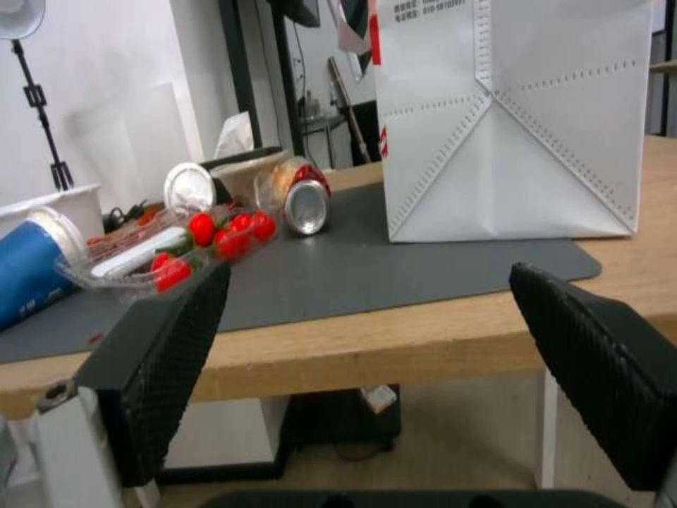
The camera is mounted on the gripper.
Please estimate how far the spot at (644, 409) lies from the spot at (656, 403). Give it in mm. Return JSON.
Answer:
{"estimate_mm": 2}
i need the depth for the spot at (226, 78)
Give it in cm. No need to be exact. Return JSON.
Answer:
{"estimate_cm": 96}
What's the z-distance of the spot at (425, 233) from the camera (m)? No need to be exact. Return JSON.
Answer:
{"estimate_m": 0.30}
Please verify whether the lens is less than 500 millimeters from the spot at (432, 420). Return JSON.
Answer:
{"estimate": false}
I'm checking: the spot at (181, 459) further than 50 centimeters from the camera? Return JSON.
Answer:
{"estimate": true}
